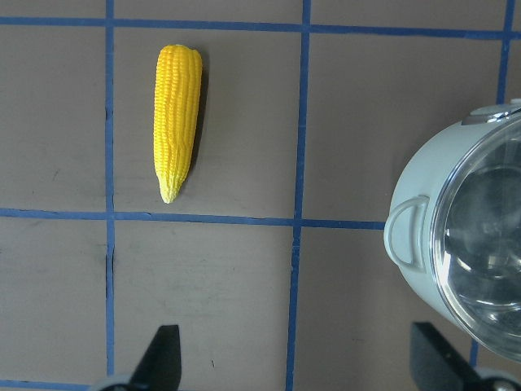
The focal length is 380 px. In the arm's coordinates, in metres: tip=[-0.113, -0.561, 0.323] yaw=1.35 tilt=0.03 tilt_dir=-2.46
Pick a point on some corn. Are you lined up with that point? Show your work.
Corn: pixel (177, 113)
Where the gripper would land: (279, 220)
Error right in the picture ≈ -0.115 m
Error up in the picture ≈ 0.130 m
Picture right, in the arm's axes = (cos(yaw), sin(yaw)) = (cos(1.35), sin(1.35)) = (0.219, 0.976)
Picture up, in the arm's axes = (-sin(yaw), cos(yaw)) = (-0.976, 0.219)
Move = error right × picture right + error up × picture up = -0.115 × (0.219, 0.976) + 0.130 × (-0.976, 0.219) = (-0.152, -0.084) m
New position = tip + move = (-0.113, -0.561) + (-0.152, -0.084) = (-0.265, -0.645) m
Length of the move = √((-0.152)² + (-0.084)²) = 0.174 m
Lined up (within 0.02 m)? 0.174 ≥ 0.02, so no
